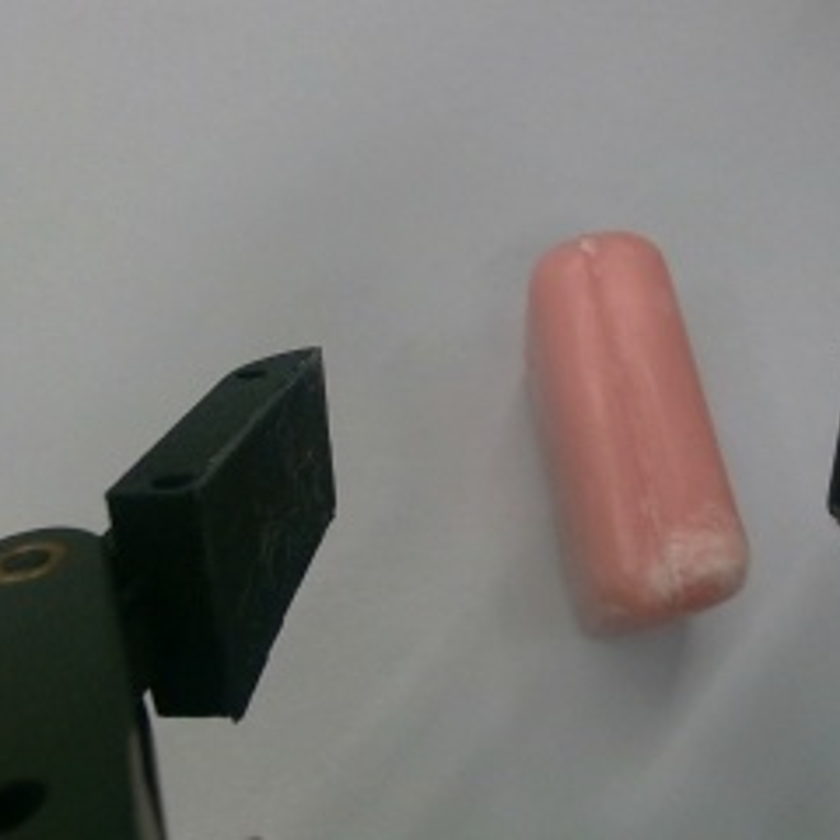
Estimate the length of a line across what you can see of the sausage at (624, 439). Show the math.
Actual span ≈ 7.5 cm
Endpoints: (570, 243), (674, 617)
Apparent span = √((674 - 570)² + (617 - 243)²) = 388 px
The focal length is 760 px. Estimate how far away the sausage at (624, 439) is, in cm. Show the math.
Distance = focal length · actual span / apparent span = 760 · 7.5 / 388 = 14.7 cm
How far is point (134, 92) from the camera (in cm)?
23.1
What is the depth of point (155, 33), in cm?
23.9
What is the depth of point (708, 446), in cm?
14.1
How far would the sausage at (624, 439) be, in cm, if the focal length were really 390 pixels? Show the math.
Distance = focal length · actual span / apparent span = 390 · 7.5 / 388 = 7.5 cm
